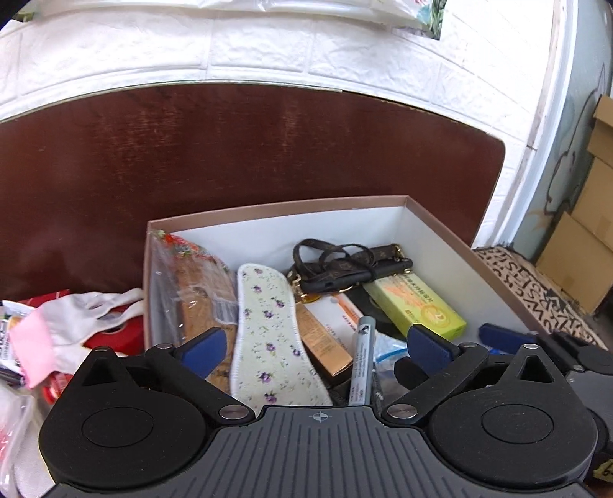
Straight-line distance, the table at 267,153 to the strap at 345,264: 0.140 metres.
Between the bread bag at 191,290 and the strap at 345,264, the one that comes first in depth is the bread bag.
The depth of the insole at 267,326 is 0.230 metres.
